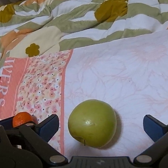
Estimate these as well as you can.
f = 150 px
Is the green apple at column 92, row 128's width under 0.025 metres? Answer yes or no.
no
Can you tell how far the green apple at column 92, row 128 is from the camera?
5.7 inches
